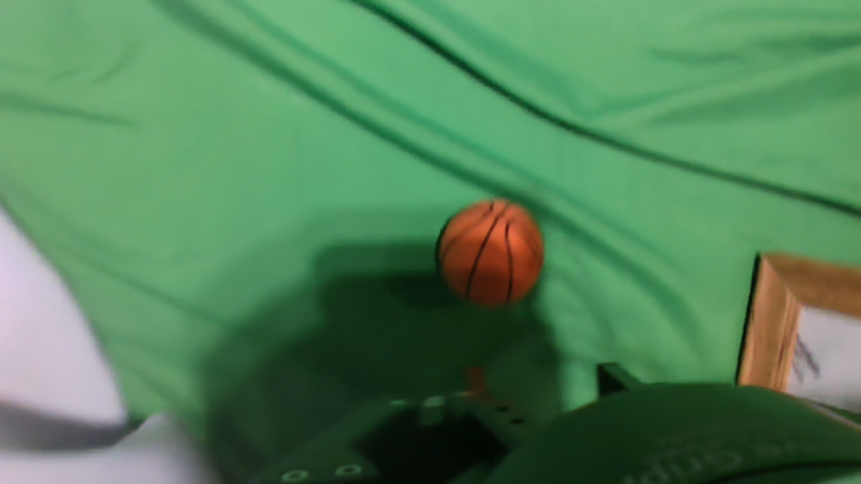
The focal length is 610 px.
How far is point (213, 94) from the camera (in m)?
0.346
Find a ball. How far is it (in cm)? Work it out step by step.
Position in the image: (491, 241)
Edge pixels: (440, 270), (541, 236)
Size in pixels = sqrt((541 - 440)^2 + (270 - 236)^2) = 107 px
Real size ≈ 6.0 cm
Distance from the camera = focal length * real size / size in pixels = 610 * 6.0 / 107 = 34.2 cm
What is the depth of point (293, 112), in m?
0.354
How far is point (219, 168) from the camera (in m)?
0.351
